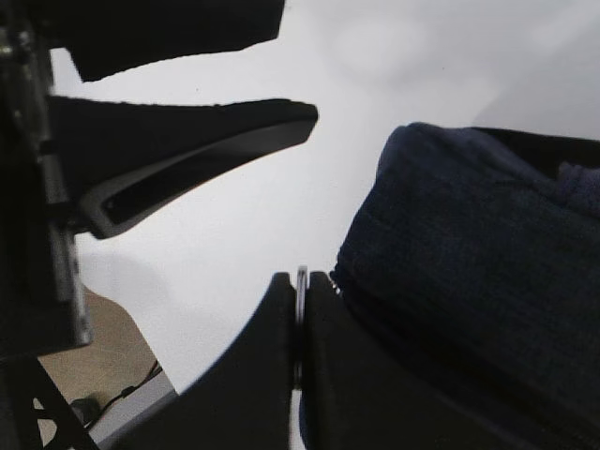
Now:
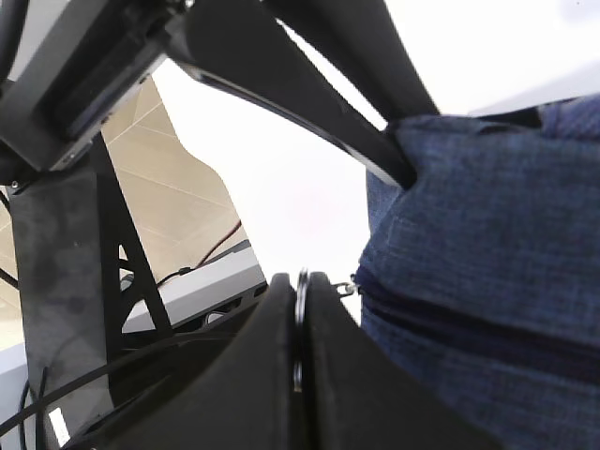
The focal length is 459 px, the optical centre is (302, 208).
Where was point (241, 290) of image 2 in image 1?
hidden
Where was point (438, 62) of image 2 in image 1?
[307, 170]
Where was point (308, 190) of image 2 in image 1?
[213, 309]
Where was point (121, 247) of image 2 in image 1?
[36, 399]
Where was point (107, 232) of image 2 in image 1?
[15, 391]
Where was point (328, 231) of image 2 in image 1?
hidden
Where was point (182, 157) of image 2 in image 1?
hidden
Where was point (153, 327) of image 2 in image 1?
out of view
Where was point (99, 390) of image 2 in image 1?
out of view
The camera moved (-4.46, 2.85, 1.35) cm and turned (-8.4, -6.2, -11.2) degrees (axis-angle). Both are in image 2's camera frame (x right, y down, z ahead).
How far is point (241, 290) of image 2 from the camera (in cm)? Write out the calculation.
Match in image 1: hidden, so can't triangulate
Depth by eye ~ 84.6 cm
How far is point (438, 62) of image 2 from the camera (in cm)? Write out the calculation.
Match in image 1: (307, 170)
Lens distortion: small
Corrected for the turn = (307, 170) rotated by (8.4, 6.2, 11.2) degrees = (372, 107)
Disparity in x = 372 - 438 = -66 px
Pixels from centre = 372 - 302 = 70 px
Depth = (focal length * move right - pixels from centre * move ahead) / disparity = (459 * (-4.46) - 70 * 1.35) / (-66) = (-2047.14 - 94.5) / (-66) = -2141.64 / (-66) = 32.4 cm
